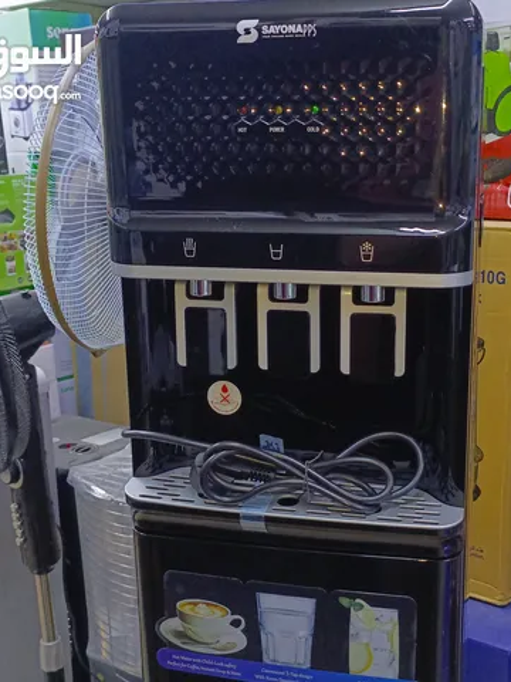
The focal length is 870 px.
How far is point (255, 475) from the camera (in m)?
0.820
